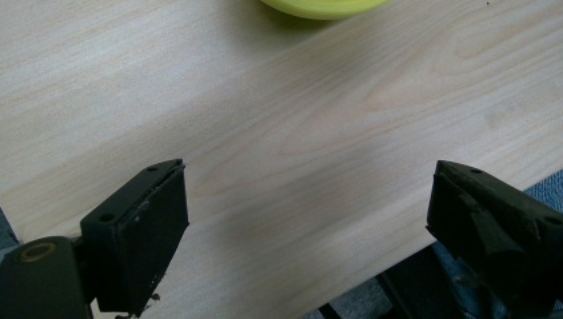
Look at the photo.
the point at (250, 178) depth value (meters) = 0.128
range the point at (250, 178) to the point at (539, 96) (meters) = 0.145
dist the point at (551, 111) to the point at (30, 40) (meters) = 0.240
depth of the point at (551, 111) (meters) = 0.140
